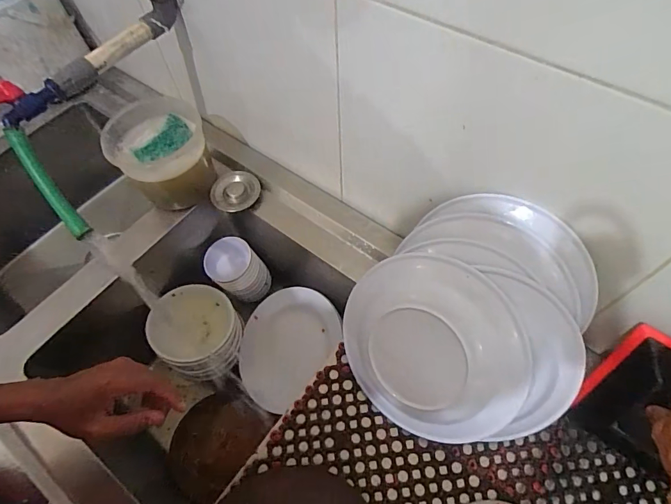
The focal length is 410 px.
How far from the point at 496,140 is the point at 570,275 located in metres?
0.160

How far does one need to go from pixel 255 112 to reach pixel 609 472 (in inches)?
27.99

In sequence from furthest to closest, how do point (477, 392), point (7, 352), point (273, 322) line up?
point (273, 322) → point (7, 352) → point (477, 392)

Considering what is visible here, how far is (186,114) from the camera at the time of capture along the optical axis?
0.684 meters

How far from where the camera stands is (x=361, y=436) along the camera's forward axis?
0.530m

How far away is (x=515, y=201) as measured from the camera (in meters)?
0.452

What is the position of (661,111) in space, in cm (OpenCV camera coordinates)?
(24.8, -10.7, 31.4)

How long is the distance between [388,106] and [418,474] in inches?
17.56

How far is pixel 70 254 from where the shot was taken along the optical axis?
0.617m

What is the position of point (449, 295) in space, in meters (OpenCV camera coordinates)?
(0.125, 0.048, 0.454)

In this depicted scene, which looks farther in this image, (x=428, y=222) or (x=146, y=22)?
(x=146, y=22)

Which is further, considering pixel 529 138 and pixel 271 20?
pixel 271 20

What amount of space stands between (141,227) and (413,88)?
497mm

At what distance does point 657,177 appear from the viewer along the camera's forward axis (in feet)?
1.154

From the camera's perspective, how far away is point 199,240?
2.707 feet

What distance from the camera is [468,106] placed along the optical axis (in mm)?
413

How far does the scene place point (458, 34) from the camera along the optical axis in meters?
0.363

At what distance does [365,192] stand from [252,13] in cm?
28.8

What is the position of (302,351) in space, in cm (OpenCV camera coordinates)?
(-6.6, 20.0, 83.2)

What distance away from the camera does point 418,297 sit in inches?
18.35

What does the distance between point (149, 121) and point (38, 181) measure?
22.9 centimetres

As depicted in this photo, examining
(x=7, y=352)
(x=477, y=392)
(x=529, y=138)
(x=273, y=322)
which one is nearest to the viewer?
(x=529, y=138)

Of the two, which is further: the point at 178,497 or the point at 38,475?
the point at 178,497
